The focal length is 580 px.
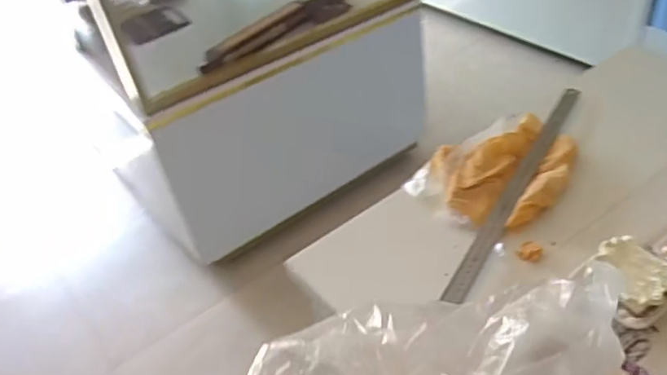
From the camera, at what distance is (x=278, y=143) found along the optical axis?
6.686ft

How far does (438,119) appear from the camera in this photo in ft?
8.37

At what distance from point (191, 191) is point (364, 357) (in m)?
1.75

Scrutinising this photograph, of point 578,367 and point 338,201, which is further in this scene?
point 338,201

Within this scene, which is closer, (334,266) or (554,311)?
(554,311)

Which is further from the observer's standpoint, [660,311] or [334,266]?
[334,266]

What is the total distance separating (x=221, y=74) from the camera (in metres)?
1.84

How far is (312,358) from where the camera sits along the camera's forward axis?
0.24 metres

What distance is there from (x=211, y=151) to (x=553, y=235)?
1.35 metres

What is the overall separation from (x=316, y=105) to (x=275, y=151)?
8.37 inches

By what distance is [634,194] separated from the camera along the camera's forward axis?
29.70 inches

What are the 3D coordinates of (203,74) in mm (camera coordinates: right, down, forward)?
(-381, -334, 1791)

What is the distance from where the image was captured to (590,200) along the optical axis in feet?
2.48

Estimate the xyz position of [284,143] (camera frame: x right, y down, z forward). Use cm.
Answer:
(-16.4, -15.0, 204.7)

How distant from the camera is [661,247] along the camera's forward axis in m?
0.66

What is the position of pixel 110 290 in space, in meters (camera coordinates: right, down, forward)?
(-0.764, 0.358, 2.111)

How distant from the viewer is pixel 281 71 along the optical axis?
1968 mm

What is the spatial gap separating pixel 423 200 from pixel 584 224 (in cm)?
22.0

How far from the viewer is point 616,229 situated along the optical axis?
72.2 cm

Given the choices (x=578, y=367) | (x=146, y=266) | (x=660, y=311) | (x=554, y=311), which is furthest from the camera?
(x=146, y=266)

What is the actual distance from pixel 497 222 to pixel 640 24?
214.1cm

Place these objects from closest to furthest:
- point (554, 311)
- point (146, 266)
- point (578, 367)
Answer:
point (578, 367) < point (554, 311) < point (146, 266)

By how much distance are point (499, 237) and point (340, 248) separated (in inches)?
8.52
